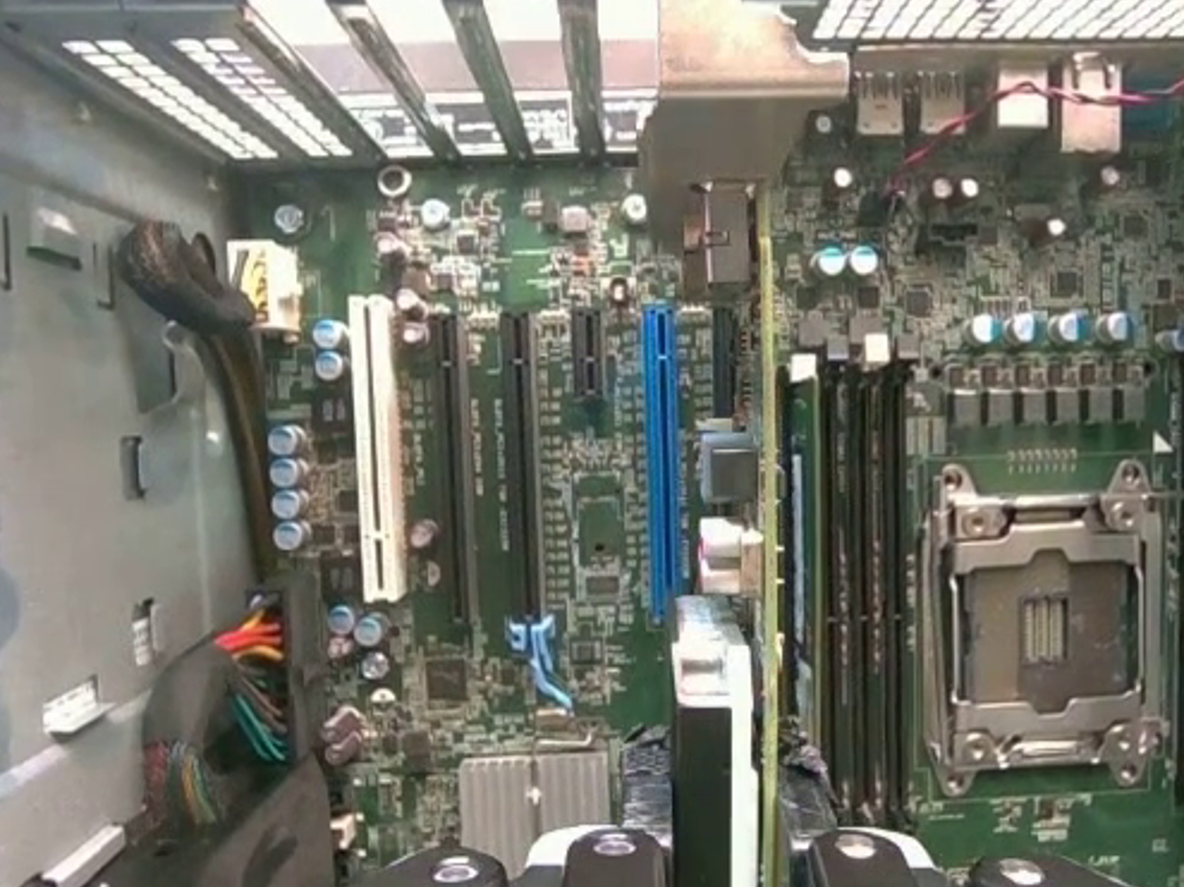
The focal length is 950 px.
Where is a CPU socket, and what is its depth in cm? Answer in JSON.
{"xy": [1044, 582], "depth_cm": 28.5}
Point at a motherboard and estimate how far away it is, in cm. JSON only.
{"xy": [1048, 352], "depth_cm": 28.3}
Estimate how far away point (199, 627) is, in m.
0.244
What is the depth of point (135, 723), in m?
0.210
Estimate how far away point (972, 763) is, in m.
0.286
